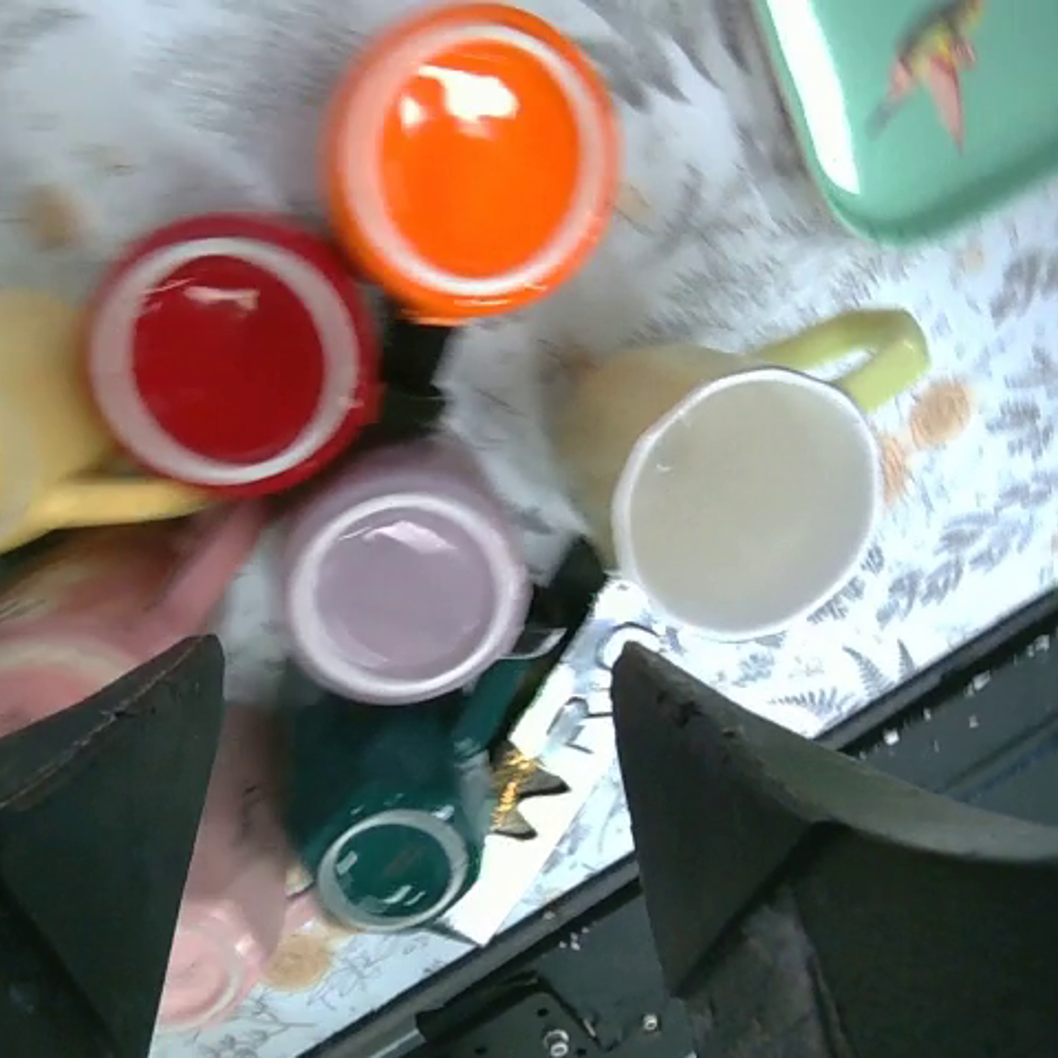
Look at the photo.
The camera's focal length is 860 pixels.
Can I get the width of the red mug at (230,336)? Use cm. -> 8.1 cm
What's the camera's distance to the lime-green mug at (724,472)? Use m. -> 0.273 m
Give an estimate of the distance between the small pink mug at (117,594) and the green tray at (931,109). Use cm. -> 34.3 cm
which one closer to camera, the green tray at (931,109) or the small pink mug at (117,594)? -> The small pink mug
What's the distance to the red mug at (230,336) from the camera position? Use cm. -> 24.4 cm
